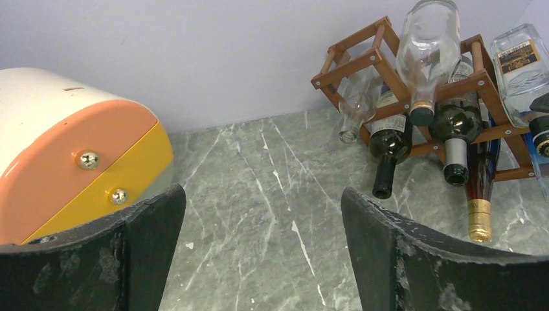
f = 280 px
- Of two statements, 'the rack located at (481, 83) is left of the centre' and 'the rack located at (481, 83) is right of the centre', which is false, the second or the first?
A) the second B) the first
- B
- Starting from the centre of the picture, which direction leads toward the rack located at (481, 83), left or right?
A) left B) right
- B
